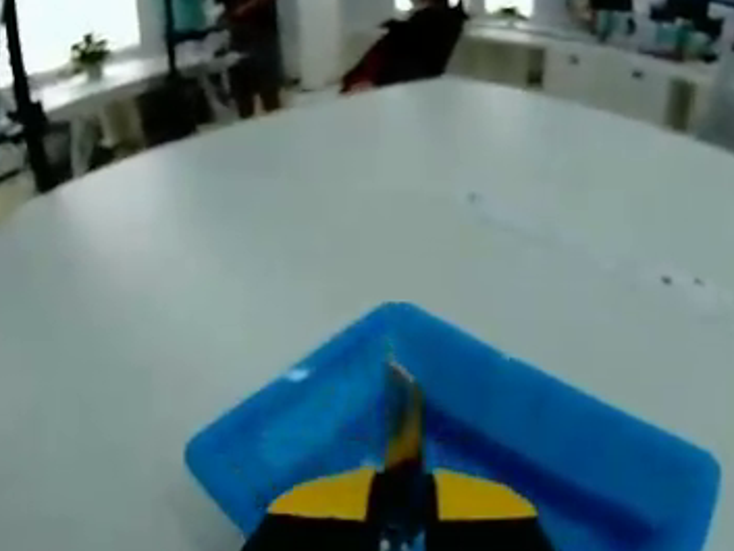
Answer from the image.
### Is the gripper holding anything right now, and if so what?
Can't tell for sure; a thin upright piece shows between the fingers.

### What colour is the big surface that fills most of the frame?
It's white, looking a bit grey in this light.

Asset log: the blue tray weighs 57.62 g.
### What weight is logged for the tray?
57.62 g

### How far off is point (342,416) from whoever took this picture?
Somewhere near 208 millimeters.

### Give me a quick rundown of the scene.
The gripper, with black and yellow fingers, is over a blue tray on a large white table. Behind the table there's a bright room with windows, a plant on the left, a dark chair and white cabinets. The image is fairly blurry.

